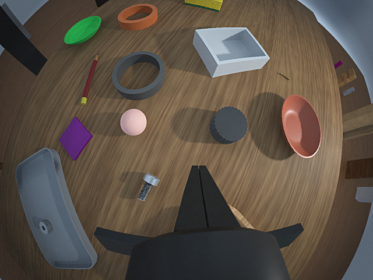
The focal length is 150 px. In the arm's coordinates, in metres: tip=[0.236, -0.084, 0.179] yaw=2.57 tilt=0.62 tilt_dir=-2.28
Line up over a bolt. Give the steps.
Bolt: at (148, 185)
Going straight down, the gripper lands at: (186, 168)
Offset right in the image ≈ -0.056 m
Offset up in the image ≈ -0.026 m
Image right, in the arm's axes = (cos(yaw), sin(yaw)) = (cos(2.57), sin(2.57)) = (-0.841, 0.541)
Image up, in the arm's axes = (-sin(yaw), cos(yaw)) = (-0.541, -0.841)
Move = offset right × image right + offset up × image up = -0.056 × (-0.841, 0.541) + (-0.026) × (-0.541, -0.841) = (0.061, -0.008) m
New position = tip + move = (0.236, -0.084) + (0.061, -0.008) = (0.297, -0.092) m
Distance to move = √(0.061² + (-0.008)²) = 0.062 m
Lined up before moving (within 0.02 m)? 0.062 ≥ 0.02, so no
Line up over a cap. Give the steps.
Cap: at (228, 125)
Going straight down, the gripper lands at: (186, 168)
Offset right in the image ≈ 0.058 m
Offset up in the image ≈ 0.062 m
Image right, in the arm's axes = (cos(yaw), sin(yaw)) = (cos(2.57), sin(2.57)) = (-0.841, 0.541)
Image up, in the arm's axes = (-sin(yaw), cos(yaw)) = (-0.541, -0.841)
Move = offset right × image right + offset up × image up = 0.058 × (-0.841, 0.541) + 0.062 × (-0.541, -0.841) = (-0.082, -0.021) m
New position = tip + move = (0.236, -0.084) + (-0.082, -0.021) = (0.154, -0.105) m
Distance to move = √((-0.082)² + (-0.021)²) = 0.085 m
Lined up before moving (within 0.02 m)? 0.085 ≥ 0.02, so no
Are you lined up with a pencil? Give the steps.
Pencil: at (89, 81)
Going straight down, the gripper lands at: (186, 168)
Offset right in the image ≈ -0.191 m
Offset up in the image ≈ 0.148 m
Image right, in the arm's axes = (cos(yaw), sin(yaw)) = (cos(2.57), sin(2.57)) = (-0.841, 0.541)
Image up, in the arm's axes = (-sin(yaw), cos(yaw)) = (-0.541, -0.841)
Move = offset right × image right + offset up × image up = -0.191 × (-0.841, 0.541) + 0.148 × (-0.541, -0.841) = (0.081, -0.228) m
New position = tip + move = (0.236, -0.084) + (0.081, -0.228) = (0.317, -0.312) m
Distance to move = √(0.081² + (-0.228)²) = 0.242 m
Lined up (within 0.02 m)? 0.242 ≥ 0.02, so no
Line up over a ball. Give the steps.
Ball: at (133, 122)
Going straight down, the gripper lands at: (186, 168)
Offset right in the image ≈ -0.077 m
Offset up in the image ≈ 0.059 m
Image right, in the arm's axes = (cos(yaw), sin(yaw)) = (cos(2.57), sin(2.57)) = (-0.841, 0.541)
Image up, in the arm's axes = (-sin(yaw), cos(yaw)) = (-0.541, -0.841)
Move = offset right × image right + offset up × image up = -0.077 × (-0.841, 0.541) + 0.059 × (-0.541, -0.841) = (0.033, -0.091) m
New position = tip + move = (0.236, -0.084) + (0.033, -0.091) = (0.269, -0.175) m
Distance to move = √(0.033² + (-0.091)²) = 0.097 m
Lined up before moving (within 0.02 m)? 0.097 ≥ 0.02, so no
